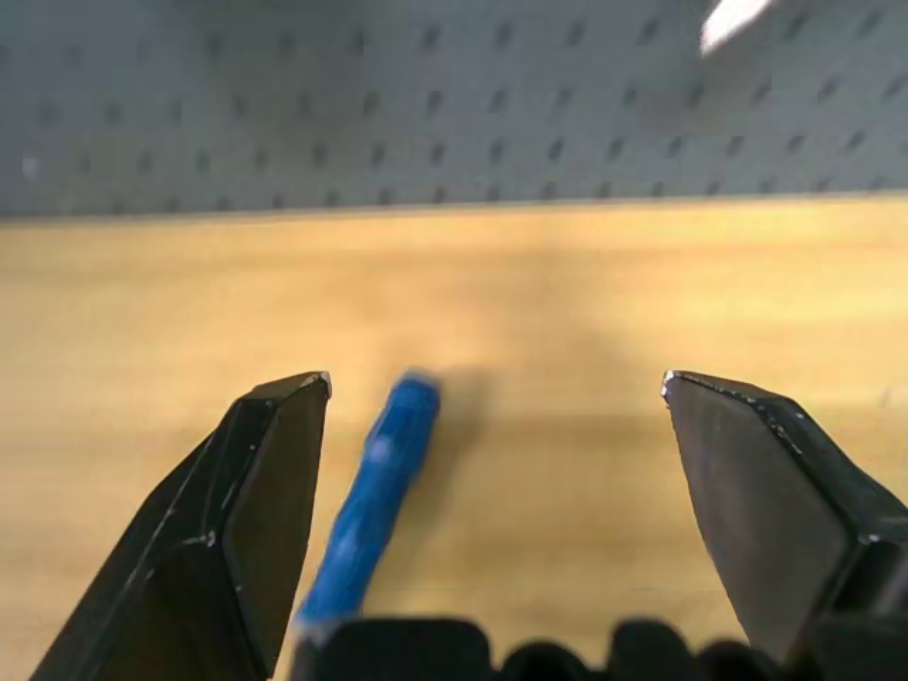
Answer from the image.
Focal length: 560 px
the small blue-handled screwdriver est. width (cm): 1.7
physical length of the small blue-handled screwdriver (cm): 8.6
measured depth of the small blue-handled screwdriver (cm): 18.2
